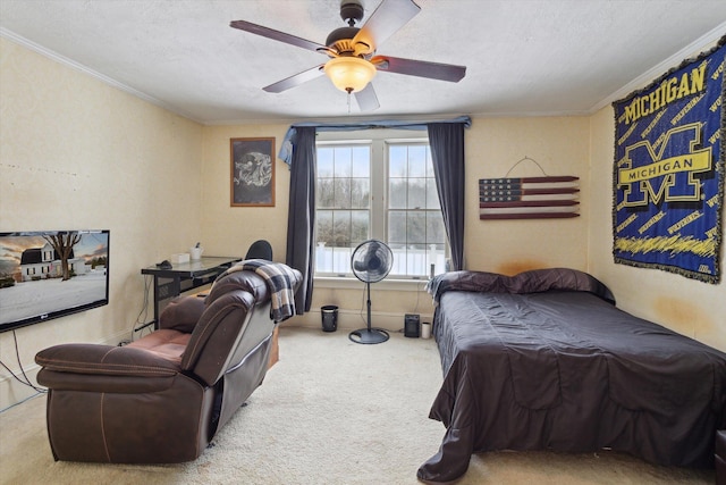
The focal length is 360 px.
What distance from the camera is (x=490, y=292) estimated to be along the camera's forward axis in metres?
3.52

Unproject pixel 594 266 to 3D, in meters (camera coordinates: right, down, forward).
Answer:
(2.41, 0.25, 3.76)

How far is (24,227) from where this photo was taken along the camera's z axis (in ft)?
8.13

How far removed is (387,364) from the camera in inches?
128

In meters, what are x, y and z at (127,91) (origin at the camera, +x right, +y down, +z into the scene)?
(-2.14, -1.37, 3.30)

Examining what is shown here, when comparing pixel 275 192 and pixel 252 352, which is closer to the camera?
pixel 252 352

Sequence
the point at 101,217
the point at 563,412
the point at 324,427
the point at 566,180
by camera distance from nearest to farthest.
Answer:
the point at 563,412, the point at 324,427, the point at 101,217, the point at 566,180

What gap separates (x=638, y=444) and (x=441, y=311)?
1.59 metres

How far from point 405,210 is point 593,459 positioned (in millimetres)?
2882

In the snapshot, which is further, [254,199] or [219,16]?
[254,199]

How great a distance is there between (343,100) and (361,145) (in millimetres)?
819

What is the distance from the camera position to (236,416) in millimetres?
2348

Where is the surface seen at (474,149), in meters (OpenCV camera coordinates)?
(1.24, -1.03, 4.01)

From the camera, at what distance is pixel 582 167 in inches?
152

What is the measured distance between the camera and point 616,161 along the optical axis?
3.30 metres

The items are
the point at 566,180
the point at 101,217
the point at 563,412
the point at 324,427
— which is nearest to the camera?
the point at 563,412

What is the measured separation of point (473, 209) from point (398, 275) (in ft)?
3.71

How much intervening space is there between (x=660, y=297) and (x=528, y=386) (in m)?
1.69

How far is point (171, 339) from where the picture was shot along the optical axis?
94.8 inches

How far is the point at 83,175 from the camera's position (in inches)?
114

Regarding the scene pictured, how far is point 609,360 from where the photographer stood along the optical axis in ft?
6.23

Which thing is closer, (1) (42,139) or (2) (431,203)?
(1) (42,139)

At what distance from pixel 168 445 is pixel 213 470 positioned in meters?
0.26
